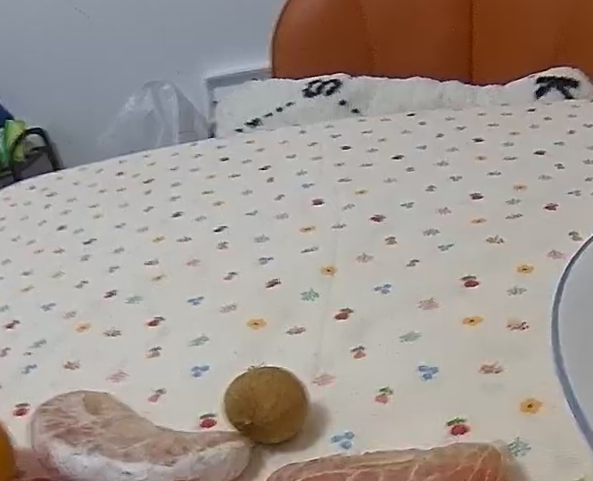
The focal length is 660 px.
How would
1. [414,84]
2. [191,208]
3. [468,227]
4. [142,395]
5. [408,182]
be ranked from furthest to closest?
[414,84]
[191,208]
[408,182]
[468,227]
[142,395]

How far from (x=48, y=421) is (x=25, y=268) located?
0.196m

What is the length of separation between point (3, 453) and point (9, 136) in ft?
5.647

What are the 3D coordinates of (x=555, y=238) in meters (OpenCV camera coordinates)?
(0.119, -0.004, 0.294)

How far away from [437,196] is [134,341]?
0.176 meters

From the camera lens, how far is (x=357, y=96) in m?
0.746

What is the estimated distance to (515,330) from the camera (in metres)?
0.239

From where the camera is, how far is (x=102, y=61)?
1.759 m

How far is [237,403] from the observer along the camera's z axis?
0.684 feet

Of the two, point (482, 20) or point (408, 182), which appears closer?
point (408, 182)

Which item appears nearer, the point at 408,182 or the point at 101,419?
the point at 101,419

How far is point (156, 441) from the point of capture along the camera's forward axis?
202 millimetres

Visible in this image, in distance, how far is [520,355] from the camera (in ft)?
0.743

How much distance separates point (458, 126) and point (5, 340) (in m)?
0.319

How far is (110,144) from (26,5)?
54.8 centimetres

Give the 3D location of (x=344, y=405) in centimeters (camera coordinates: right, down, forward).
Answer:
(1.6, 5.6, 22.1)

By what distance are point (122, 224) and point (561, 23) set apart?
0.528 m

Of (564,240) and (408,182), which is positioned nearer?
(564,240)

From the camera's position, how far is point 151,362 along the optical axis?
10.54 inches

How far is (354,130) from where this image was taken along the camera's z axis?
1.572 feet

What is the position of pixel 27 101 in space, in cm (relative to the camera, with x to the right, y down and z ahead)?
(-78.6, -43.5, 183.8)

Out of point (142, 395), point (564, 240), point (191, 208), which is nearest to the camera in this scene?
point (142, 395)

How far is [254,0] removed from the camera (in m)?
1.641
